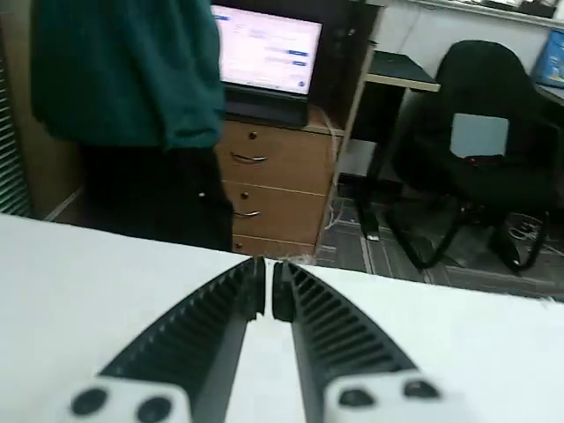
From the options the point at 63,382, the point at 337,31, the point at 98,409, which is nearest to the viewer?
the point at 98,409

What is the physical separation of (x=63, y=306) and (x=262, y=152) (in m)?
1.021

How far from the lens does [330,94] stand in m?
1.466

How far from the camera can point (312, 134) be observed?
1261 millimetres

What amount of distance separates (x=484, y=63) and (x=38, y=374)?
73.12 inches

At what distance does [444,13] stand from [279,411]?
1.952 m

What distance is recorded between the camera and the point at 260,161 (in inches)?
51.49

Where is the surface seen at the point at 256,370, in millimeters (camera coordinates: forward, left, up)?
(284, 24, -113)

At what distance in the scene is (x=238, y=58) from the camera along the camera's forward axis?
1.406 m

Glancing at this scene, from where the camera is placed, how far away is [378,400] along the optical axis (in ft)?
0.241

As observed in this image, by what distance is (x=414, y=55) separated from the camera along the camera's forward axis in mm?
1866

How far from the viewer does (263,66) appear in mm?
1420

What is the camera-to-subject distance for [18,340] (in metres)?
0.278

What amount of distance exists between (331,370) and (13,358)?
10.77 inches

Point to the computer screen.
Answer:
(263, 49)

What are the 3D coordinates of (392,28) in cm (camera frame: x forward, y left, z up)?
(181.6, -46.6, 83.4)

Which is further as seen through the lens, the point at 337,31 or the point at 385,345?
the point at 337,31

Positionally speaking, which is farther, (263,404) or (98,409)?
(263,404)
